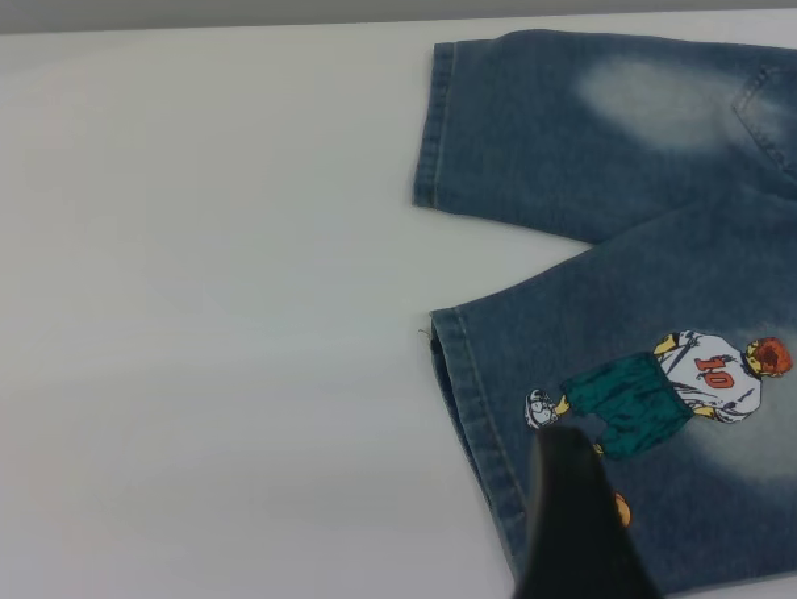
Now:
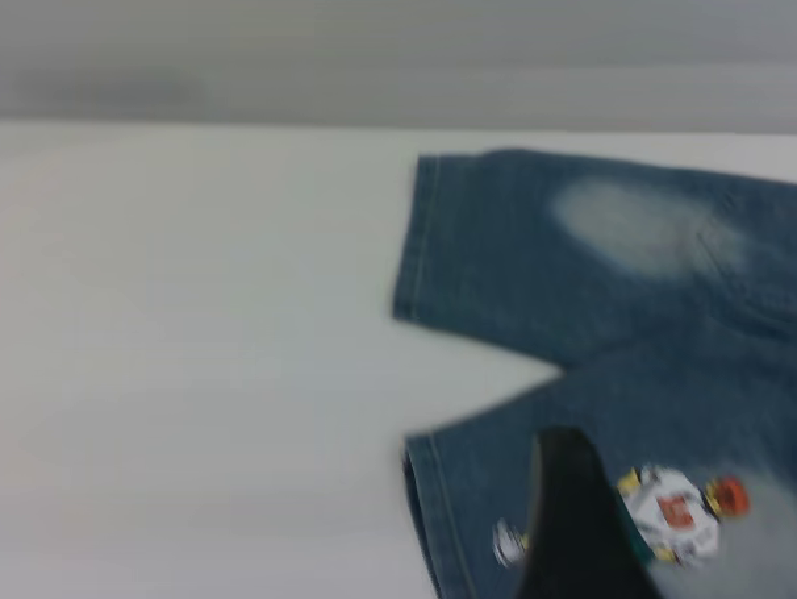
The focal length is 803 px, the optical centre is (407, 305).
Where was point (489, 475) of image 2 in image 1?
[520, 347]
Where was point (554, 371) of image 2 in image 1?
[583, 247]
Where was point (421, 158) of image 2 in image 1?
[437, 45]
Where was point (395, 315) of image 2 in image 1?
[416, 202]
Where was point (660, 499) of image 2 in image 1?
[698, 360]
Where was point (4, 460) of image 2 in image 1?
[30, 348]
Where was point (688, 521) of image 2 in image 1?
[727, 381]
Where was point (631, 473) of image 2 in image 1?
[669, 338]
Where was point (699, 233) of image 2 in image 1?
[732, 106]
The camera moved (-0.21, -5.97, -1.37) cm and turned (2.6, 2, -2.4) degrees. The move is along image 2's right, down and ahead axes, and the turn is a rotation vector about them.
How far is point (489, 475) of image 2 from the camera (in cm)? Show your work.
In image 1: (520, 347)
Lens distortion: small
Without the rotation = (520, 347) rotated by (-2.6, -2, 2.4) degrees = (489, 388)
Disparity in y = 388 − 475 = -87 px
Pixels from centre = 388 − 305 = 83 px
Depth = (focal length × move down − pixels from centre × move ahead) / disparity = (803 × (-5.97) − 83 × (-1.37)) / (-87) = (-4793.91 − (-113.71)) / (-87) = -4680.2 / (-87) = 53.8 cm
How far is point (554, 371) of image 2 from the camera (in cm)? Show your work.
In image 1: (583, 247)
Lens distortion: small
Without the rotation = (583, 247) rotated by (-2.6, -2, 2.4) degrees = (555, 291)
Disparity in y = 291 − 371 = -80 px
Pixels from centre = 291 − 305 = -14 px
Depth = (focal length × move down − pixels from centre × move ahead) / disparity = (803 × (-5.97) − (-14) × (-1.37)) / (-80) = (-4793.91 − 19.18) / (-80) = -4813.09 / (-80) = 60.2 cm
